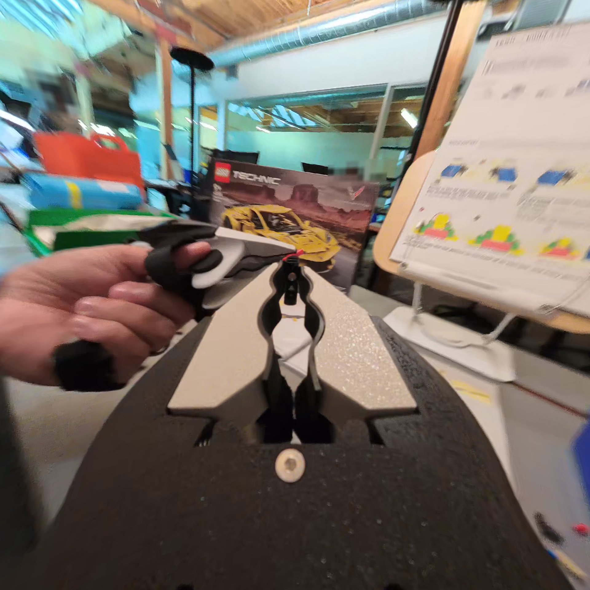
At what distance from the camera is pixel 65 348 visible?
14.2cm

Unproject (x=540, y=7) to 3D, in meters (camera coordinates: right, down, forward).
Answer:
(2.365, -2.764, 2.383)

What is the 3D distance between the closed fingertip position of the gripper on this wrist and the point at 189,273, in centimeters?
8.0

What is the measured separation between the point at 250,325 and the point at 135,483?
52mm

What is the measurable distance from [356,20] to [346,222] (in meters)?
3.57

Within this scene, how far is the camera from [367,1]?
2555 millimetres

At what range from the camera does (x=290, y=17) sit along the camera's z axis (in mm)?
3945

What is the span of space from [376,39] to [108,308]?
4717 millimetres

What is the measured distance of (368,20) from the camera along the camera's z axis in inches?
103.07

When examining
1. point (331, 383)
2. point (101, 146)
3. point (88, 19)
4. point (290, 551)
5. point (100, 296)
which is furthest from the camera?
point (88, 19)

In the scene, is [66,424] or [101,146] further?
[101,146]

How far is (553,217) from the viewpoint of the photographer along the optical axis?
35.3 centimetres

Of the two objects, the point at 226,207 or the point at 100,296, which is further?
the point at 226,207

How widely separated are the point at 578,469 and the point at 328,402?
0.40m

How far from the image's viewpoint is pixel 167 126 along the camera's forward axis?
462.7 centimetres

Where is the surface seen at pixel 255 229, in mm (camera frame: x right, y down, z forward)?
(-93, -156, 589)

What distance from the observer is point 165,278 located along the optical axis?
16.7cm

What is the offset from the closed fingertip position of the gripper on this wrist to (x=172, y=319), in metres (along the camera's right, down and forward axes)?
(-0.088, 0.033, 0.028)

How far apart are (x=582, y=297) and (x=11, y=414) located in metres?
0.64

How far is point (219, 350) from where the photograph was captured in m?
0.08

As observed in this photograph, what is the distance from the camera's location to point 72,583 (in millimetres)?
37

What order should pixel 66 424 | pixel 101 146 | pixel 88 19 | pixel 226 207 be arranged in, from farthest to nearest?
1. pixel 88 19
2. pixel 101 146
3. pixel 226 207
4. pixel 66 424

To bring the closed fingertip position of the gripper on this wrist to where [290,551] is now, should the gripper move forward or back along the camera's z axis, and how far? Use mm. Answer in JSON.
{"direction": "back", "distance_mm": 113}

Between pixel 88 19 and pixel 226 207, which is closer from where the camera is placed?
pixel 226 207

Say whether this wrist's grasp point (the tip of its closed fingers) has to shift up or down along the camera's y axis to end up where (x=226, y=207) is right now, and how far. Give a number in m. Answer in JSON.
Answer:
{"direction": "up", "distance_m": 0.197}

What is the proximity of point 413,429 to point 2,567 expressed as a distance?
0.741 ft

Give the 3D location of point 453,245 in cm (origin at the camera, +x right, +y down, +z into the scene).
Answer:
(26.4, -8.3, 41.2)
